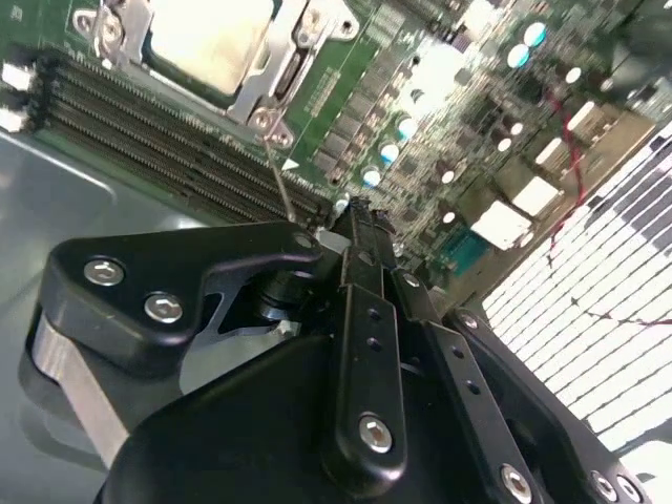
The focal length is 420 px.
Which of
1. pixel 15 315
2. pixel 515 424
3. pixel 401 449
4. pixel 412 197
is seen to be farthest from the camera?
pixel 15 315

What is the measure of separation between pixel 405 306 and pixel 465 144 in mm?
115

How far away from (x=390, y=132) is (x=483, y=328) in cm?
10.9

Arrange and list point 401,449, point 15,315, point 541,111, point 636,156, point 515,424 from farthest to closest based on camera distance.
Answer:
point 15,315 > point 541,111 > point 636,156 > point 515,424 > point 401,449

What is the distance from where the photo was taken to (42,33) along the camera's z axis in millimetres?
174

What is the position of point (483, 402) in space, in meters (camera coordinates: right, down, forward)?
(0.029, 0.029, 0.079)

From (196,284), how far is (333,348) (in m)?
0.029

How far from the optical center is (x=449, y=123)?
0.190 meters

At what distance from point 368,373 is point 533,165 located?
0.491ft

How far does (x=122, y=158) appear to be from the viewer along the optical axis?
0.201 m

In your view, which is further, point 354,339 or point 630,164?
point 630,164

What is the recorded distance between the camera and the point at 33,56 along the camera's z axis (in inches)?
6.56

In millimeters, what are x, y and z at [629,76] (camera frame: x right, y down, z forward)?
(121, -71, 168)

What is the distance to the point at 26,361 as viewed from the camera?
77 millimetres

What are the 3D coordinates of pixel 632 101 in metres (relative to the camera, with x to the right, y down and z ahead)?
(0.119, -0.060, 0.165)

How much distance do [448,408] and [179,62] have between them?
0.167 metres

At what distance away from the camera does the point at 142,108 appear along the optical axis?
189mm

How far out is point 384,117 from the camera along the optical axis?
0.189 metres

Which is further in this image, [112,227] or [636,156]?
[112,227]

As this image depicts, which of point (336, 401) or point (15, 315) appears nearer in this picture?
point (336, 401)

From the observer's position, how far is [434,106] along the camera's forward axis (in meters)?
0.186

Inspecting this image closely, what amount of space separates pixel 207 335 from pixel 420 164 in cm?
14.3

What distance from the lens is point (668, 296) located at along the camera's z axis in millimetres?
200
